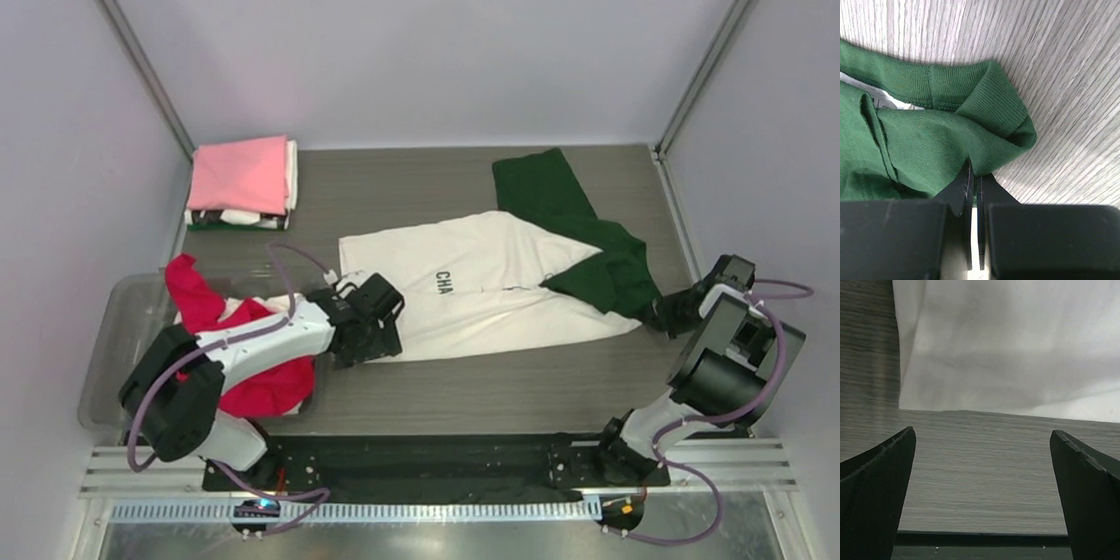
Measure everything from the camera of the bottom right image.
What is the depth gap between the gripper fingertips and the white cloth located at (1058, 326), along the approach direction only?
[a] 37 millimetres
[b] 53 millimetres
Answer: b
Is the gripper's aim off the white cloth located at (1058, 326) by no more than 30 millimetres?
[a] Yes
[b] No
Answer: b
